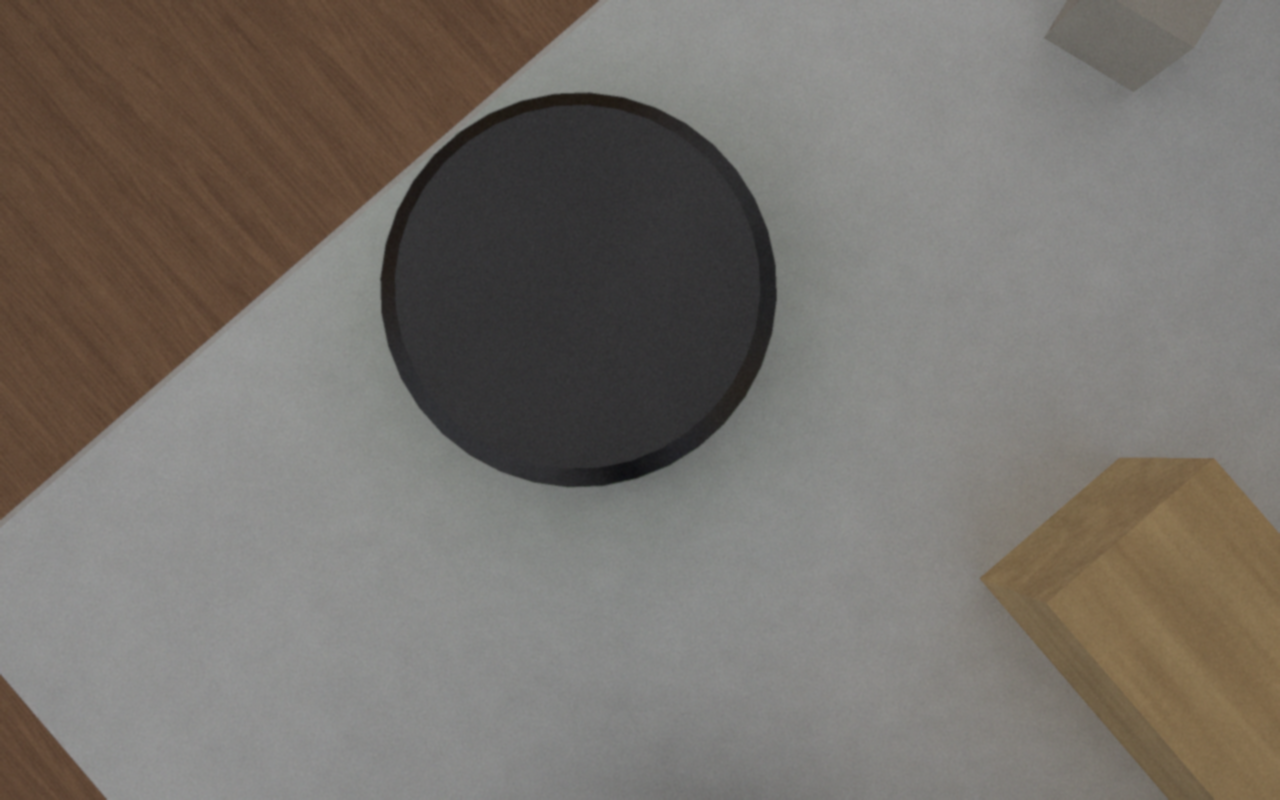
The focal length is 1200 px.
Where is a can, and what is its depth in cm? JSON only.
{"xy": [578, 289], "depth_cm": 25.2}
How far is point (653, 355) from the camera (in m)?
0.252
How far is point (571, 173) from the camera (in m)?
0.253
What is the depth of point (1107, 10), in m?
0.264
